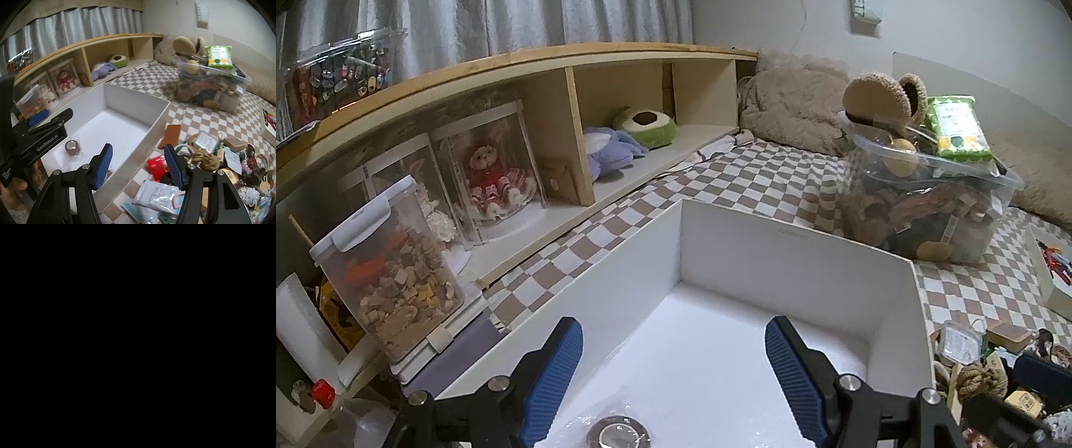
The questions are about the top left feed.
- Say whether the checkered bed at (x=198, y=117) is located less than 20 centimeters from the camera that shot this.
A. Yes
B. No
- B
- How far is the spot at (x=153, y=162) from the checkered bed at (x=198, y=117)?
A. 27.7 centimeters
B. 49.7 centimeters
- A
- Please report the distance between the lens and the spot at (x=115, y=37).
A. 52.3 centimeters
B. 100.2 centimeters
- A
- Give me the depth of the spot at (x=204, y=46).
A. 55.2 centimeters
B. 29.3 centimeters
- B
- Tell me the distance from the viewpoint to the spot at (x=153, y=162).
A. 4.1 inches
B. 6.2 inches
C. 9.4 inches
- C
